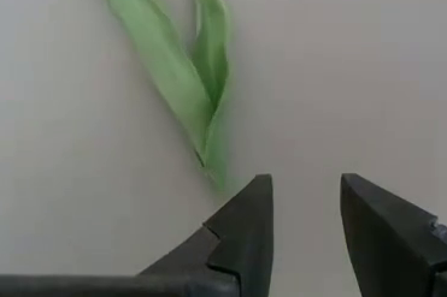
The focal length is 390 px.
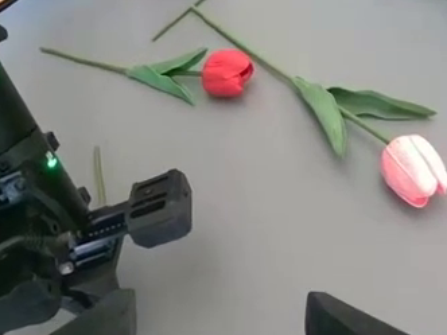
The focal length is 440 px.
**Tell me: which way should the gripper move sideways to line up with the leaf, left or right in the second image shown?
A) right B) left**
A

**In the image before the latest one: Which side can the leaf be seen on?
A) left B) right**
A

